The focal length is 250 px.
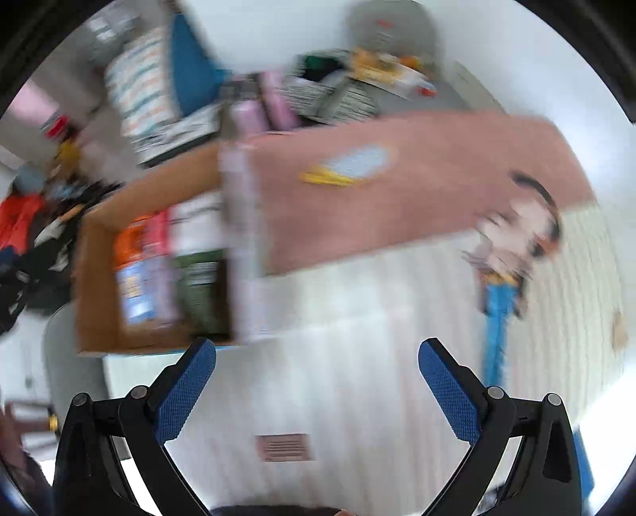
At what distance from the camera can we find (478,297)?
287 millimetres

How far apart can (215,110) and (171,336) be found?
3.074 ft

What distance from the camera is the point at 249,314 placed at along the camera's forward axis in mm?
213

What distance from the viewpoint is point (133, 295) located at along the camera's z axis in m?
0.31

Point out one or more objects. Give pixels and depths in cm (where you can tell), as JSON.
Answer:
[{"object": "blue strip", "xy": [497, 316], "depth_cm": 26.1}, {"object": "cardboard box", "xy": [95, 316]}]

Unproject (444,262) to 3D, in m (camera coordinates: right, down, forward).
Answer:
(0.178, -0.009, 0.305)

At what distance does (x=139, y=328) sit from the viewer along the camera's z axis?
0.34 meters

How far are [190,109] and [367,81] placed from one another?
2.373 ft

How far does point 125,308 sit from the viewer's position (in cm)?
32.1

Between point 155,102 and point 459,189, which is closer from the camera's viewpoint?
point 459,189

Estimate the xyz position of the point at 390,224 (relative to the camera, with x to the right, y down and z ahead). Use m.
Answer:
(0.106, -0.062, 0.326)

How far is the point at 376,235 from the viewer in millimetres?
326

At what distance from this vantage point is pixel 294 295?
12.75 inches

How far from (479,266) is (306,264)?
250 millimetres

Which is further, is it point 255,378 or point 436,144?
point 436,144

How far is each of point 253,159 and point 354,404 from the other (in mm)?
406

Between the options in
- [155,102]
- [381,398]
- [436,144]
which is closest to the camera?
[381,398]

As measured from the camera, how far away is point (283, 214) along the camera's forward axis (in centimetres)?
35.0
